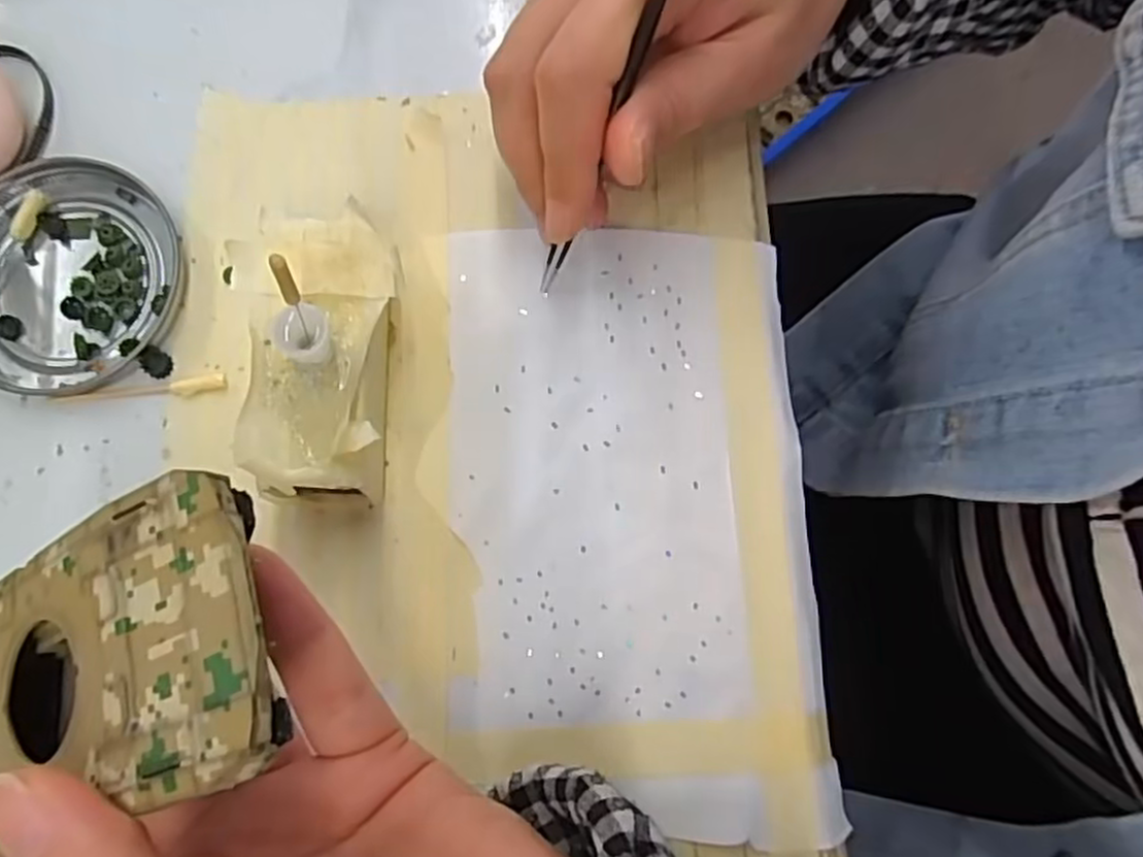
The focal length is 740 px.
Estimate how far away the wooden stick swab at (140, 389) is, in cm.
23.9
